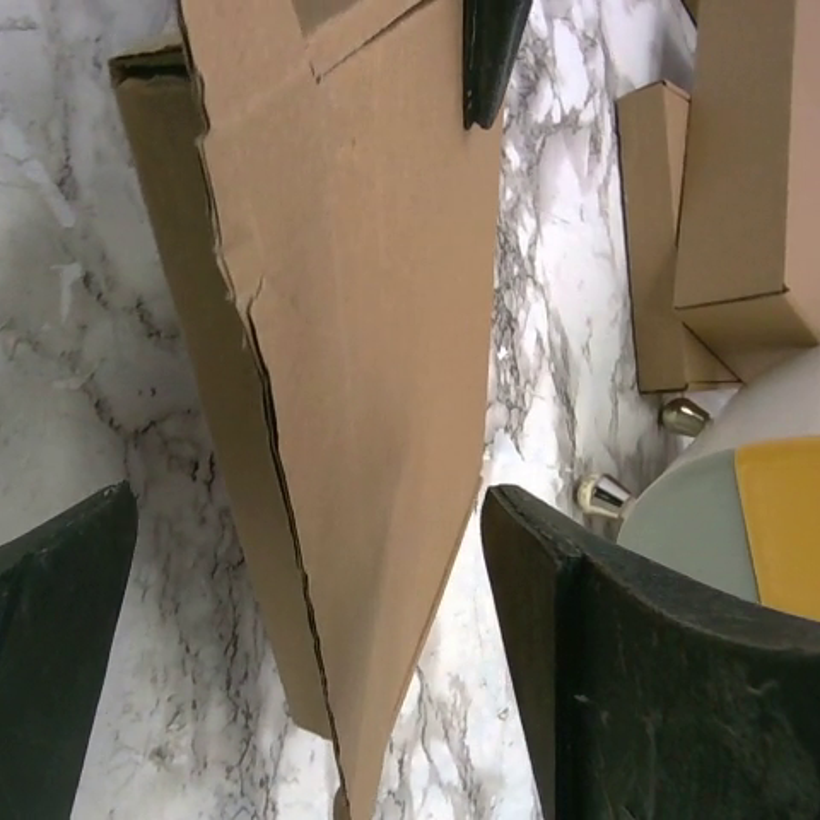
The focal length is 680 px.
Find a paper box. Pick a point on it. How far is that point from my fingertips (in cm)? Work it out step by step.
Where the fingertips would meet: pixel (307, 495), depth ≈ 14.9 cm
Paper box: pixel (673, 359), depth ≈ 42.9 cm
Ahead = object depth - fingertip depth = 42.9 - 14.9 = 28.0 cm
Right of the fingertips ≈ 22.2 cm
Down from the fingertips ≈ -5.3 cm
Distance = √(ahead² + right² + down²) = √(28.0² + 22.2² + (-5.3)²) = 36.1 cm
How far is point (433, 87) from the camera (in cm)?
13.2
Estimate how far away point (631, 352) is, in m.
0.447
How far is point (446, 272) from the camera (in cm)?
16.8
